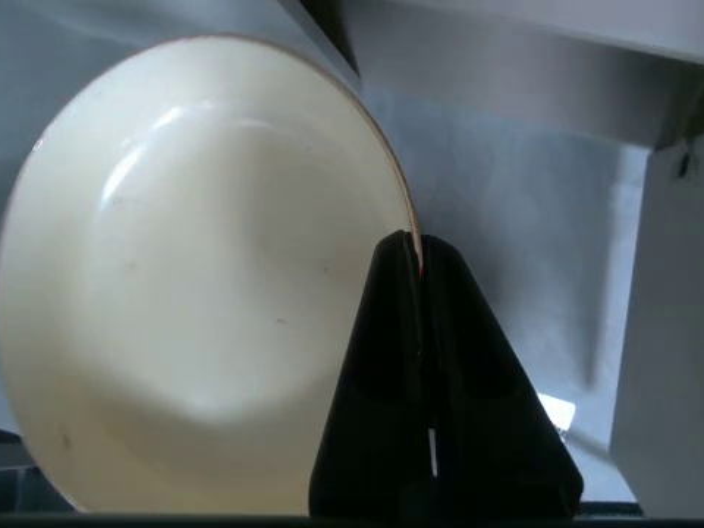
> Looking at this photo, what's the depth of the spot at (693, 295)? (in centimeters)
Around 42.1 cm
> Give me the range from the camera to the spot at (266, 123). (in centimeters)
Around 16.4 cm
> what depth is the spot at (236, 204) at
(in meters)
Around 0.172 m
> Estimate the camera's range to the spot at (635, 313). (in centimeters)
Around 56.6 cm
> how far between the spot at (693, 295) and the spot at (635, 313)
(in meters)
Around 0.152 m
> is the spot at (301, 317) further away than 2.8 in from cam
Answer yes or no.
Yes
